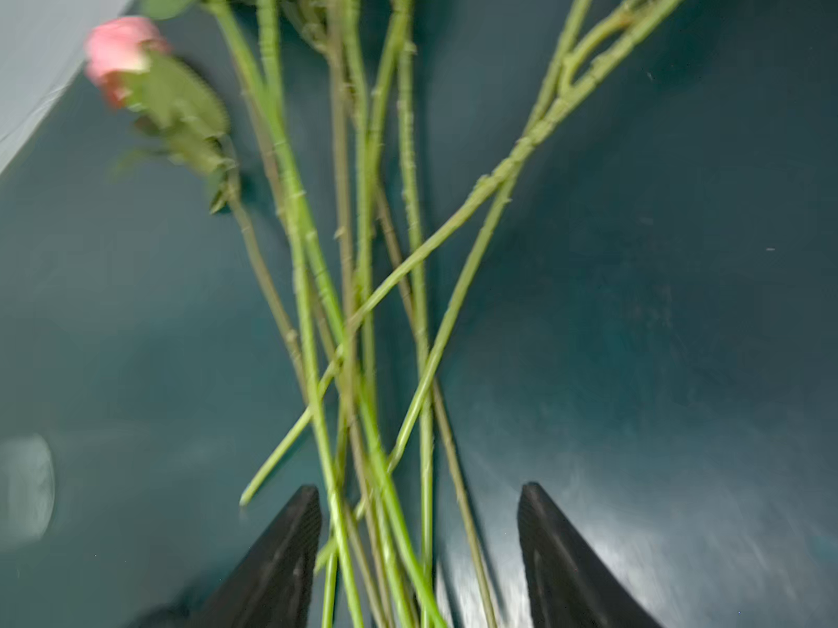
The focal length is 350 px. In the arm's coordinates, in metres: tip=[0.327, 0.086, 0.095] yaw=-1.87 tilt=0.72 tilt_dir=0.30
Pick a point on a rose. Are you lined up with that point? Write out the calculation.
Rose: pixel (117, 44)
Where the gripper would land, going straight down: (488, 438)
Error right in the image ~ -0.253 m
Error up in the image ~ 0.242 m
Image right, in the arm's axes = (cos(yaw), sin(yaw)) = (cos(-1.87), sin(-1.87)) = (-0.295, -0.956)
Image up, in the arm's axes = (-sin(yaw), cos(yaw)) = (0.956, -0.295)
Move = error right * image right + error up * image up = -0.253 * (-0.295, -0.956) + 0.242 * (0.956, -0.295) = (0.306, 0.170) m
Goal = tip + move = (0.327, 0.086) + (0.306, 0.170) = (0.633, 0.256) m
Length of the move = sqrt(0.306**2 + 0.170**2) = 0.350 m
Lined up (within 0.02 m)? 0.350 >= 0.02, so no
